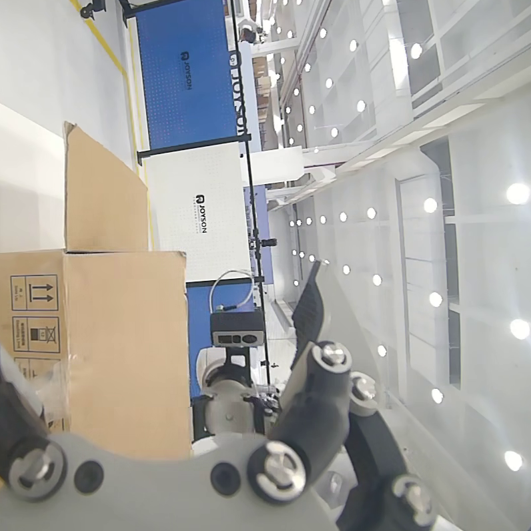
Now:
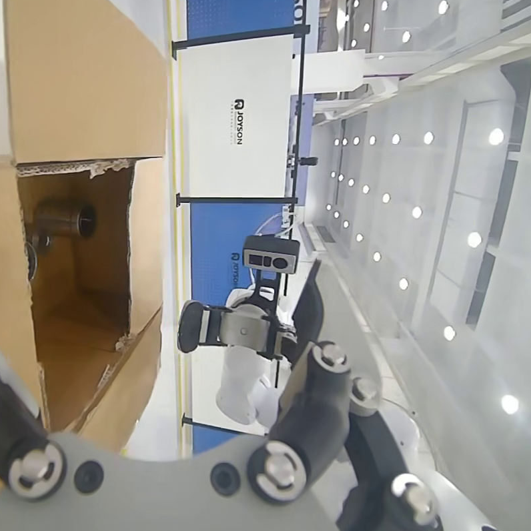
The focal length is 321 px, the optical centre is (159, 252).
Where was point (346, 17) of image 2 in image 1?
[281, 121]
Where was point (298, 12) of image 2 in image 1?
[240, 120]
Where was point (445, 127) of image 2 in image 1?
[383, 202]
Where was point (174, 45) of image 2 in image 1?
[139, 154]
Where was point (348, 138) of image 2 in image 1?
[301, 219]
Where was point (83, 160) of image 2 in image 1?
[105, 251]
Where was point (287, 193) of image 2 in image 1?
[254, 273]
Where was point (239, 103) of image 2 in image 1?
[200, 198]
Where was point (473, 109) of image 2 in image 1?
[405, 184]
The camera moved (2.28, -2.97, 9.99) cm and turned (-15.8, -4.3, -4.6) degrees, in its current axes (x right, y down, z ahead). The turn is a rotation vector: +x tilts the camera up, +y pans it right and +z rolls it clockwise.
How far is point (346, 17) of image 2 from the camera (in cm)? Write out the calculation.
Match in image 1: (281, 121)
Lens distortion: too large to triangulate
Depth ≈ 577.5 cm
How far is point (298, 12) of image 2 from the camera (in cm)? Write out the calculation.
Match in image 1: (240, 120)
Lens distortion: too large to triangulate
Depth ≈ 245.8 cm
